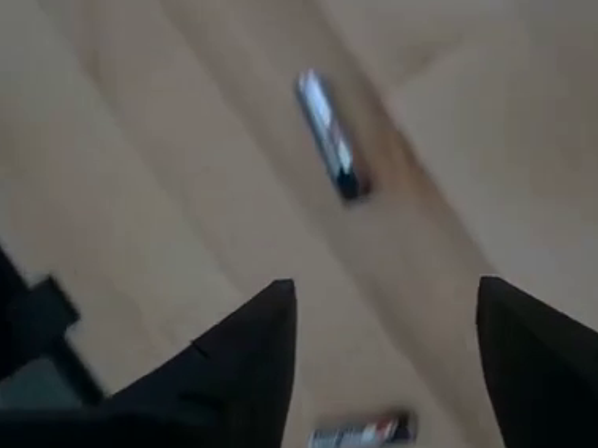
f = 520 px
- Considering only the vertical axis of the image, is the slim silvery battery at pixel column 328, row 133 down or up from the dark battery at pixel column 359, row 431?
- Up
- Are the gripper's fingertips right or left of the slim silvery battery at pixel column 328, row 133 from this viewpoint?
- Right
- Does a forward move of 5 cm take the gripper's fingertips past the dark battery at pixel column 359, row 431?
- No
- Would the gripper fingertips overshoot the slim silvery battery at pixel column 328, row 133 given a forward move of 20 cm?
- Yes
